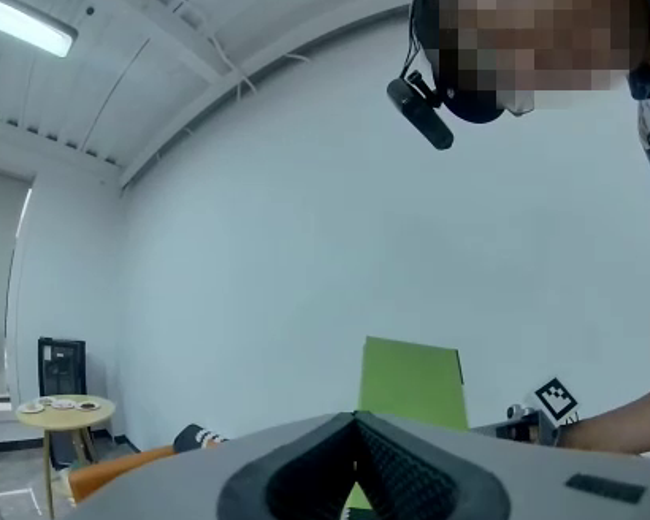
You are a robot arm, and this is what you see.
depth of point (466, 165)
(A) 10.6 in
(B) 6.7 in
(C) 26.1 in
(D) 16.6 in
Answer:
(C) 26.1 in
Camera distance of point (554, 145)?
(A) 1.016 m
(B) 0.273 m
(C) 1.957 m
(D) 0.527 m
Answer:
(D) 0.527 m
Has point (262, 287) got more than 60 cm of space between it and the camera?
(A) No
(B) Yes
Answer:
(B) Yes
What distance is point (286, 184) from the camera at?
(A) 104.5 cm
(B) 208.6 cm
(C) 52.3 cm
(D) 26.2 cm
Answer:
(A) 104.5 cm
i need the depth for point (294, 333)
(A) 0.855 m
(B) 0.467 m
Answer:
(A) 0.855 m
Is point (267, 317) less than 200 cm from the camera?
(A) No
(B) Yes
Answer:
(B) Yes
